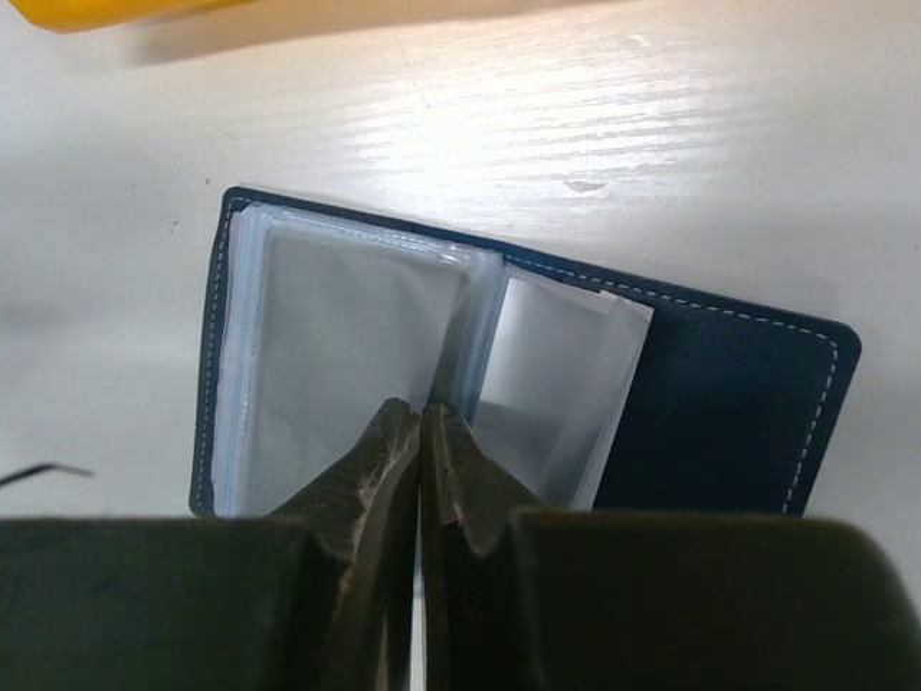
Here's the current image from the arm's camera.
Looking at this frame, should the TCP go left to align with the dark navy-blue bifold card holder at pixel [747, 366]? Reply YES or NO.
NO
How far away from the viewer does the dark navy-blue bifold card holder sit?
approximately 13.8 cm
